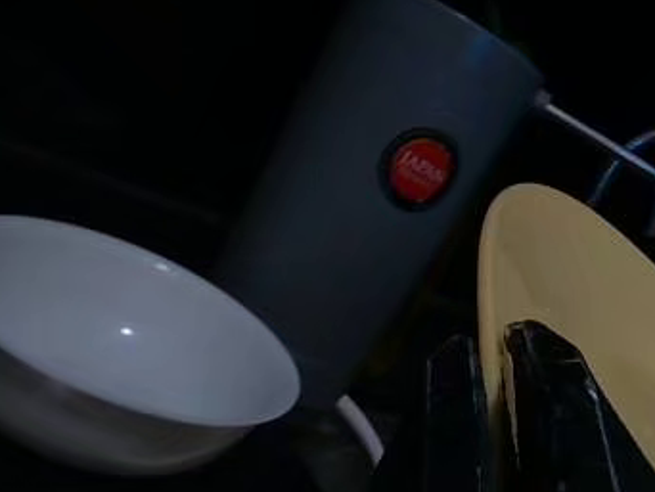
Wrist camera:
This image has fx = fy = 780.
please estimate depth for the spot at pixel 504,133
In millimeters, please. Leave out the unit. 452
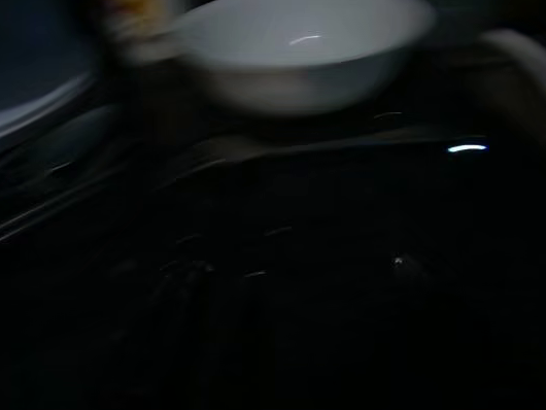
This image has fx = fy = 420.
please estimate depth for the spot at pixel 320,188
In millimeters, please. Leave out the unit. 219
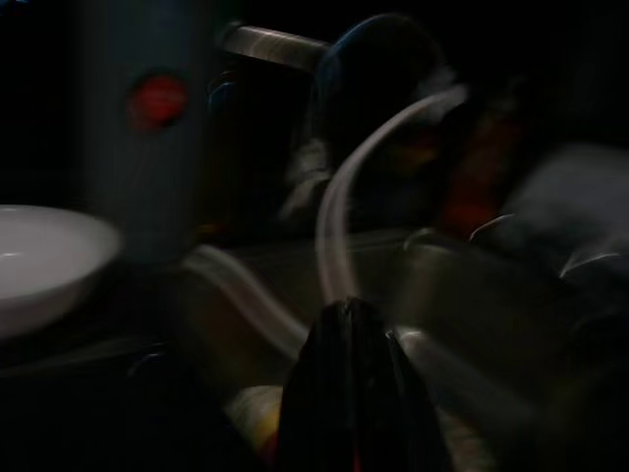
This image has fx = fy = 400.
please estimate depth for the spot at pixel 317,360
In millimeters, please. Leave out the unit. 83
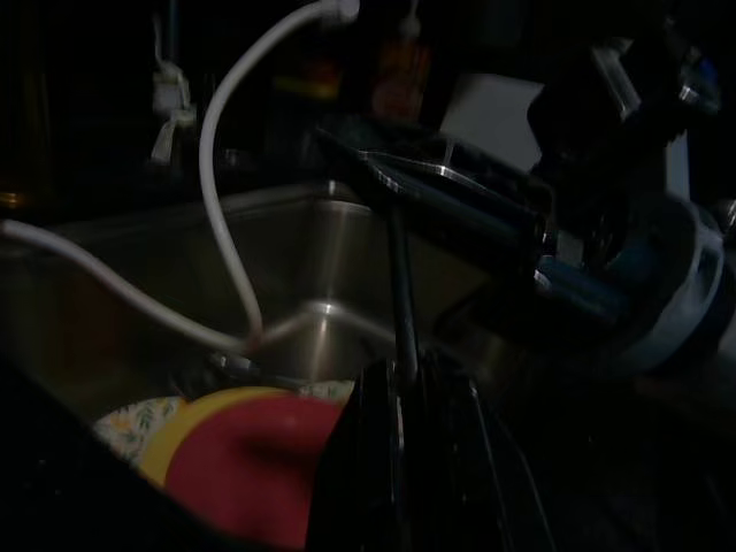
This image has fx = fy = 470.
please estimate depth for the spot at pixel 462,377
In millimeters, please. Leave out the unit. 94
